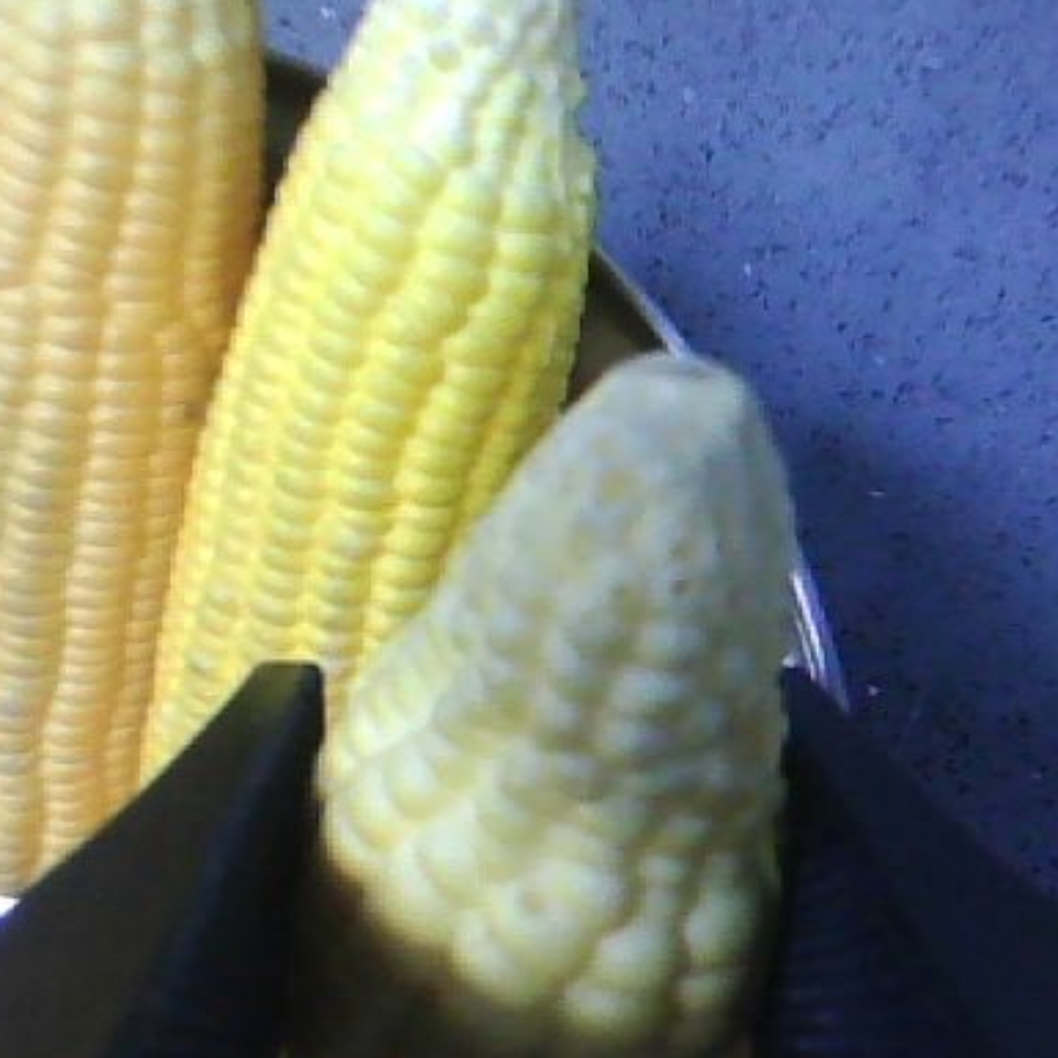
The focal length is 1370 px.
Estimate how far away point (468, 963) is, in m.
0.09
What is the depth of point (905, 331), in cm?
33.8
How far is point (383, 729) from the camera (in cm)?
9.9
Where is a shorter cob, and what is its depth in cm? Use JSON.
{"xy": [539, 897], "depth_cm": 9.0}
